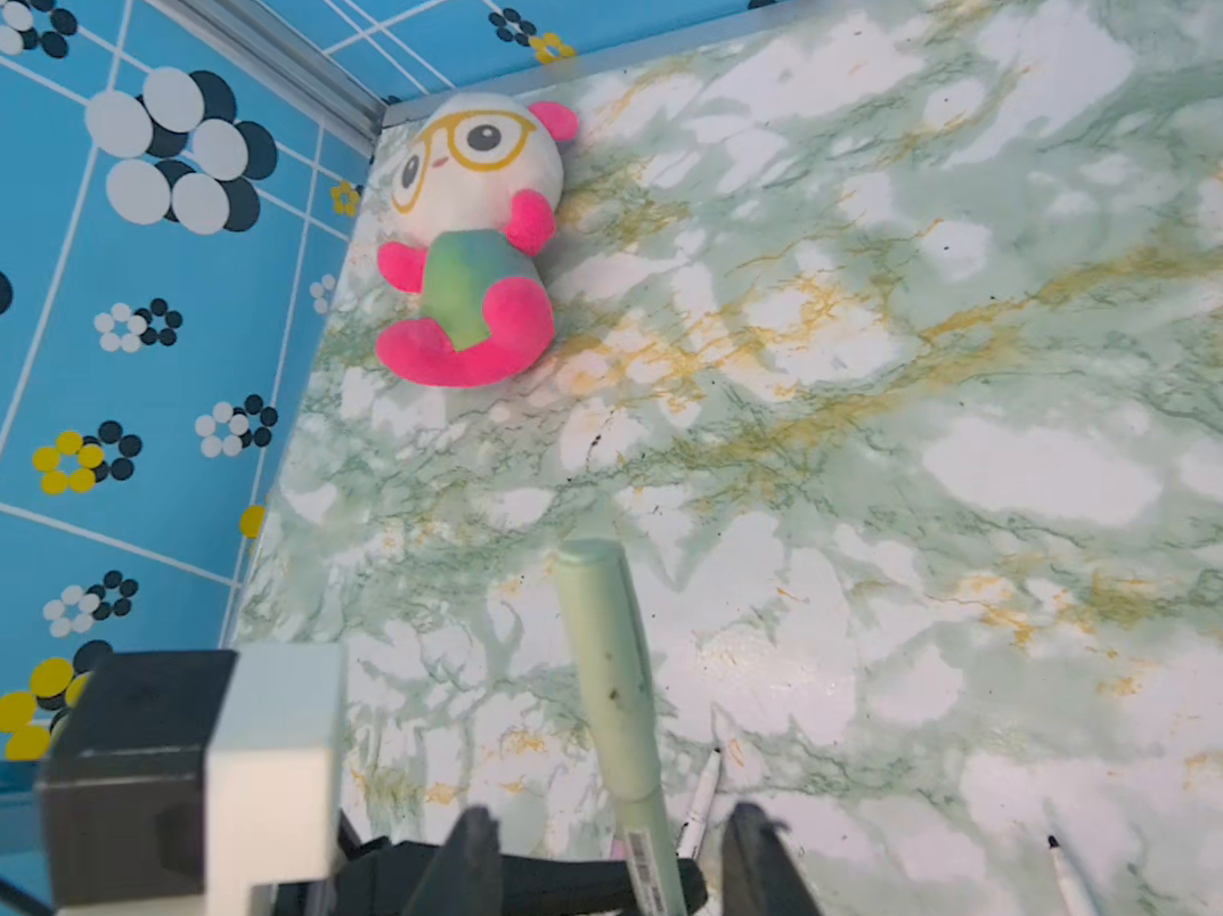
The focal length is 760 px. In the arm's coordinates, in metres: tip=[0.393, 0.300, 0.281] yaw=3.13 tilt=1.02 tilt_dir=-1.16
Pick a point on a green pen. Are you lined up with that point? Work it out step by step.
Green pen: pixel (606, 640)
Where the gripper would land if lowered vertically: (976, 792)
Offset right in the picture: about -0.023 m
Offset up in the picture: about 0.030 m
Picture right, in the arm's axes = (cos(yaw), sin(yaw)) = (cos(3.13), sin(3.13)) = (-1.000, 0.012)
Picture up, in the arm's axes = (-sin(yaw), cos(yaw)) = (-0.012, -1.000)
Move = offset right * picture right + offset up * picture up = -0.023 * (-1.000, 0.012) + 0.030 * (-0.012, -1.000) = (0.023, -0.030) m
Goal = tip + move = (0.393, 0.300) + (0.023, -0.030) = (0.416, 0.270) m
Length of the move = sqrt(0.023^2 + (-0.030)^2) = 0.038 m
Lined up (within 0.02 m)? 0.038 >= 0.02, so no
